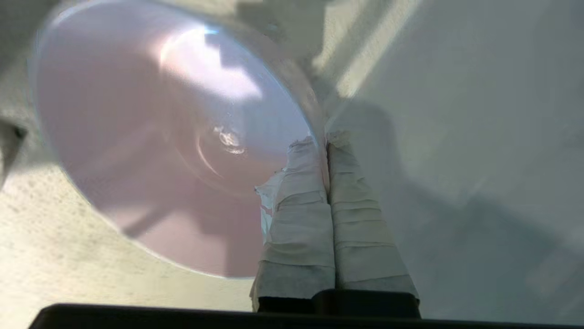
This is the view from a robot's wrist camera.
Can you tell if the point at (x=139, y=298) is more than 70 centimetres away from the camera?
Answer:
no
